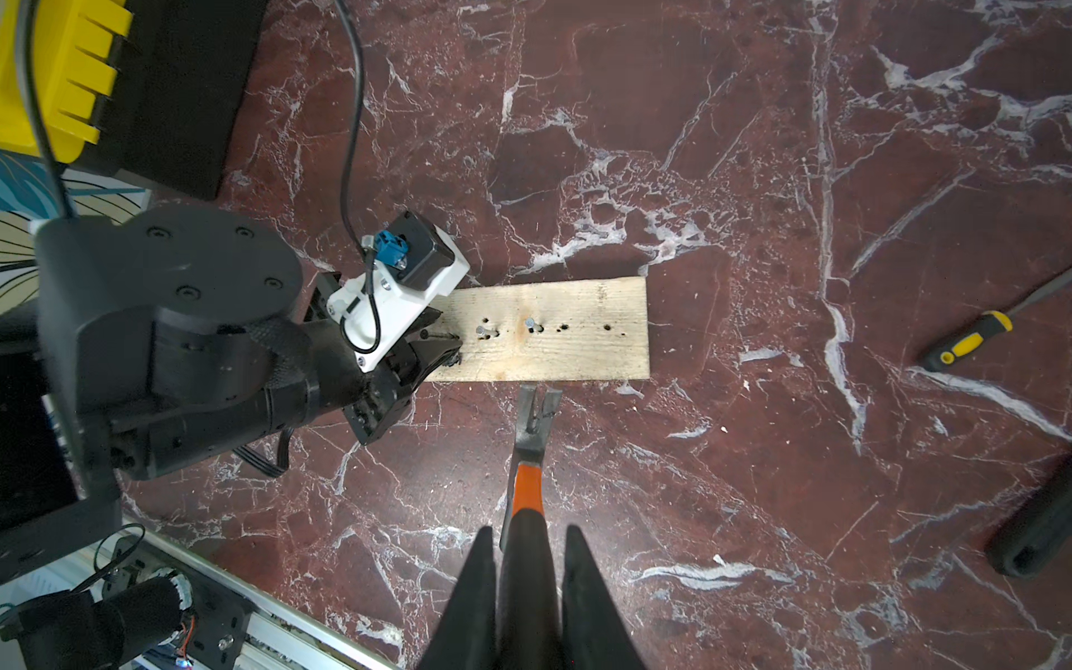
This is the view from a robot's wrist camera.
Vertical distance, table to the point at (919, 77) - 0 centimeters
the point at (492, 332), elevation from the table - 4 centimeters
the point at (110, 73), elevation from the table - 13 centimeters
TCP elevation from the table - 26 centimeters
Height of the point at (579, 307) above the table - 4 centimeters
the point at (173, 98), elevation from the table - 7 centimeters
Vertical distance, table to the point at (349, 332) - 15 centimeters
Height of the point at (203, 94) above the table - 5 centimeters
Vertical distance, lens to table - 36 centimeters
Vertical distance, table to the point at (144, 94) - 10 centimeters
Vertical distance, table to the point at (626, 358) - 4 centimeters
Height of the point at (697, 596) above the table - 0 centimeters
